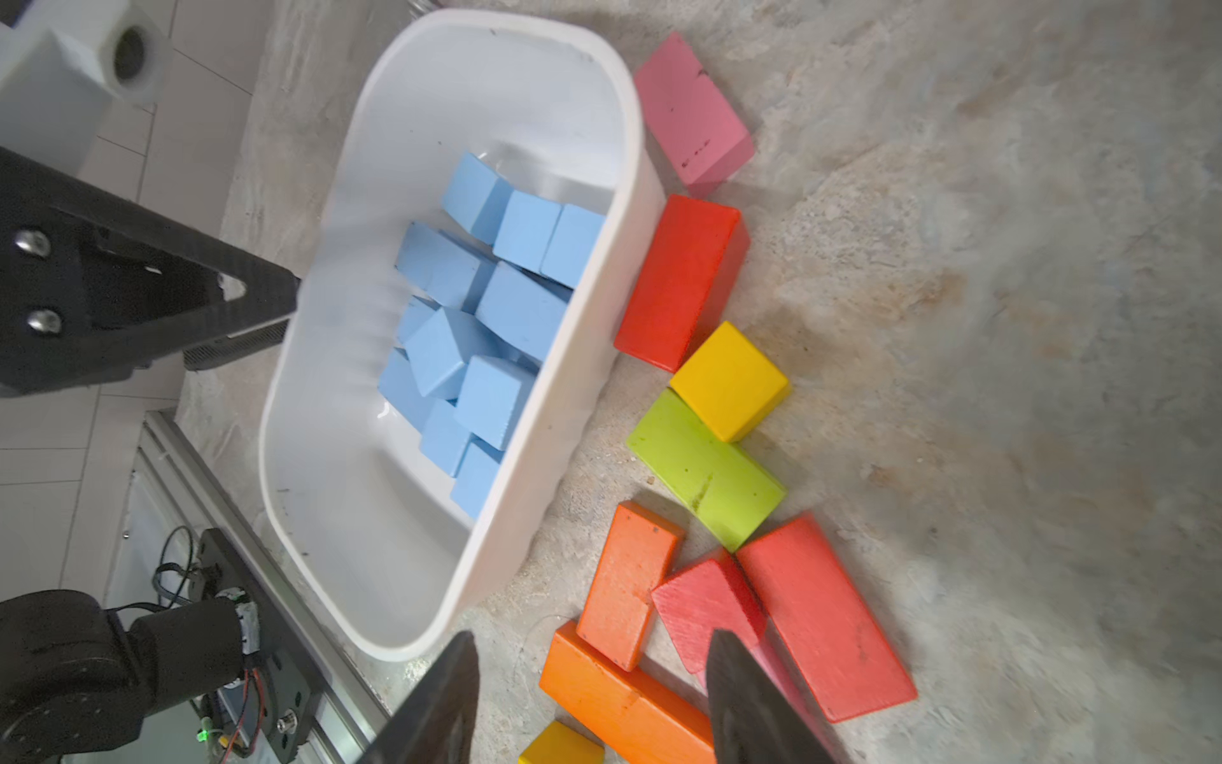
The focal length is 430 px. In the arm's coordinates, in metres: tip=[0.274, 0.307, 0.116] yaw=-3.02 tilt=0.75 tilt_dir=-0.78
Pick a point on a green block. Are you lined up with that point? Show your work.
Green block: at (723, 486)
Where the gripper would land if lowered straight down: (692, 572)
Offset right in the image: about 0.008 m
Offset up in the image: about 0.028 m
Image right, in the arm's axes = (cos(yaw), sin(yaw)) = (cos(-3.02), sin(-3.02)) = (-0.993, -0.121)
Image up, in the arm's axes = (-sin(yaw), cos(yaw)) = (0.121, -0.993)
Move = offset right * image right + offset up * image up = 0.008 * (-0.993, -0.121) + 0.028 * (0.121, -0.993) = (-0.005, -0.029) m
Goal = tip + move = (0.274, 0.307) + (-0.005, -0.029) = (0.269, 0.278) m
Distance to move = sqrt((-0.005)^2 + (-0.029)^2) = 0.029 m
Lined up (within 0.02 m)? 0.029 >= 0.02, so no
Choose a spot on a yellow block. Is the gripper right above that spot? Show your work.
Yellow block: at (732, 386)
Where the gripper would land if lowered straight down: (692, 572)
Offset right in the image: about 0.016 m
Offset up in the image: about 0.064 m
Image right, in the arm's axes = (cos(yaw), sin(yaw)) = (cos(-3.02), sin(-3.02)) = (-0.993, -0.121)
Image up, in the arm's axes = (-sin(yaw), cos(yaw)) = (0.121, -0.993)
Move = offset right * image right + offset up * image up = 0.016 * (-0.993, -0.121) + 0.064 * (0.121, -0.993) = (-0.008, -0.065) m
Goal = tip + move = (0.274, 0.307) + (-0.008, -0.065) = (0.266, 0.242) m
Distance to move = sqrt((-0.008)^2 + (-0.065)^2) = 0.065 m
Lined up (within 0.02 m)? 0.065 >= 0.02, so no
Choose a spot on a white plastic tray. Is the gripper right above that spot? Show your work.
White plastic tray: at (515, 88)
Where the gripper would land if lowered straight down: (692, 572)
Offset right in the image: about -0.077 m
Offset up in the image: about 0.198 m
Image right, in the arm's axes = (cos(yaw), sin(yaw)) = (cos(-3.02), sin(-3.02)) = (-0.993, -0.121)
Image up, in the arm's axes = (-sin(yaw), cos(yaw)) = (0.121, -0.993)
Move = offset right * image right + offset up * image up = -0.077 * (-0.993, -0.121) + 0.198 * (0.121, -0.993) = (0.100, -0.187) m
Goal = tip + move = (0.274, 0.307) + (0.100, -0.187) = (0.374, 0.120) m
Distance to move = sqrt(0.100^2 + (-0.187)^2) = 0.212 m
Lined up (within 0.02 m)? 0.212 >= 0.02, so no
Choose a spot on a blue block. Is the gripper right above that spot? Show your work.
Blue block: at (477, 195)
Where the gripper would land if lowered straight down: (692, 572)
Offset right in the image: about -0.102 m
Offset up in the image: about 0.157 m
Image right, in the arm's axes = (cos(yaw), sin(yaw)) = (cos(-3.02), sin(-3.02)) = (-0.993, -0.121)
Image up, in the arm's axes = (-sin(yaw), cos(yaw)) = (0.121, -0.993)
Move = offset right * image right + offset up * image up = -0.102 * (-0.993, -0.121) + 0.157 * (0.121, -0.993) = (0.120, -0.144) m
Goal = tip + move = (0.274, 0.307) + (0.120, -0.144) = (0.394, 0.163) m
Distance to move = sqrt(0.120^2 + (-0.144)^2) = 0.187 m
Lined up (within 0.02 m)? 0.187 >= 0.02, so no
